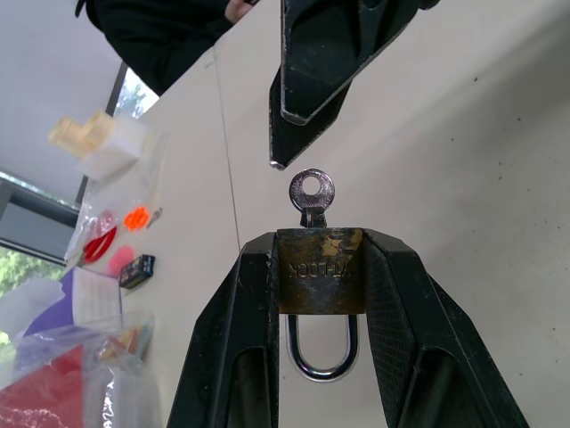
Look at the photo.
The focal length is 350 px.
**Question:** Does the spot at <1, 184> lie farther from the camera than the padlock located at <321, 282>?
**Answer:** Yes.

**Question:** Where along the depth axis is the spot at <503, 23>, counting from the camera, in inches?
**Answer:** About 9.7 in.

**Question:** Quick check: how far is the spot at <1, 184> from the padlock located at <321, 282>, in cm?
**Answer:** About 101.3 cm.

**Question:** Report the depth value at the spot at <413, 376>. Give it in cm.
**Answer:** About 6.0 cm.

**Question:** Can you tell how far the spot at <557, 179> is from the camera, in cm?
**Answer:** About 18.1 cm.

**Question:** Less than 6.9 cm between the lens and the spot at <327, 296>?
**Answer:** No.

